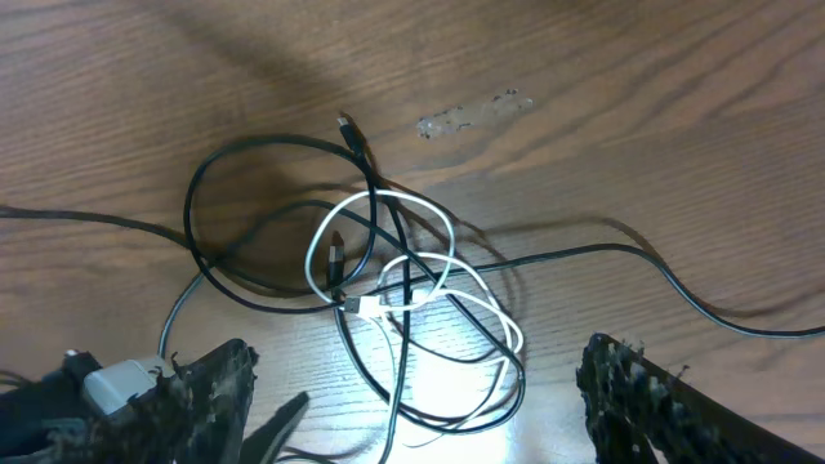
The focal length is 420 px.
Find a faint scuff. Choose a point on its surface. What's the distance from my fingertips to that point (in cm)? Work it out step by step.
Where the fingertips would meet: pixel (407, 383), depth ≈ 9.5 cm
Faint scuff: pixel (482, 114), depth ≈ 29.4 cm
Forward = object depth − fingertip depth = 29.4 − 9.5 = 19.9 cm
Right of the fingertips ≈ 5.2 cm
Down from the fingertips ≈ -11.6 cm
Distance = √(forward² + right² + down²) = √(19.9² + 5.2² + (-11.6)²) = 23.6 cm
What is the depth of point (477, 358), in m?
0.32
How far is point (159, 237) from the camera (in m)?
0.34
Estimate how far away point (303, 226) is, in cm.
32.5
